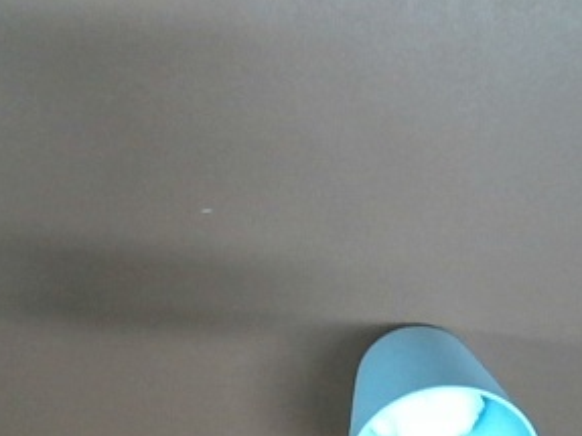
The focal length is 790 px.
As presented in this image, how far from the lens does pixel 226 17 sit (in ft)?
1.064

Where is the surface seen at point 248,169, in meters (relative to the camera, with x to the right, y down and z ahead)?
(-0.018, -0.020, 0.341)

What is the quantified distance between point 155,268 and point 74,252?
36 mm

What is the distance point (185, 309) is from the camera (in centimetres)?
36.0

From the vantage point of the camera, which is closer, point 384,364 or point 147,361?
point 384,364

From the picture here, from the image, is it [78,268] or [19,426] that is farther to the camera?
[19,426]

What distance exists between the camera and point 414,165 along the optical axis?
340 mm

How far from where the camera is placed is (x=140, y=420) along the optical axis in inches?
14.84

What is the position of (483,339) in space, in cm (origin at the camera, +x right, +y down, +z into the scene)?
(9.1, 5.7, 36.3)

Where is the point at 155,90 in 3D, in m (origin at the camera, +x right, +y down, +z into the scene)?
(-0.056, -0.052, 0.333)

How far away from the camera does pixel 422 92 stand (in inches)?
13.06

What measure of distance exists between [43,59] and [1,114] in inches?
1.18

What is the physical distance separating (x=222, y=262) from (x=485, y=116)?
0.130 metres

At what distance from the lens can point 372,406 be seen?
0.976 feet

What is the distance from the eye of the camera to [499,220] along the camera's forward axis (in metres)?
0.346

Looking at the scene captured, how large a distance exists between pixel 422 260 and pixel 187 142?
11.5 cm

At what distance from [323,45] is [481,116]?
7.2 cm

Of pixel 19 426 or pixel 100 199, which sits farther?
pixel 19 426

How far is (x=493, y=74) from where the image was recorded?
0.329 m

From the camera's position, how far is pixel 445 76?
0.330m

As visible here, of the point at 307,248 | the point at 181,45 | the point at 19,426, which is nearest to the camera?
the point at 181,45

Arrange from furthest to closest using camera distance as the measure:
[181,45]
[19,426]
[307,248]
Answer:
[19,426] > [307,248] > [181,45]
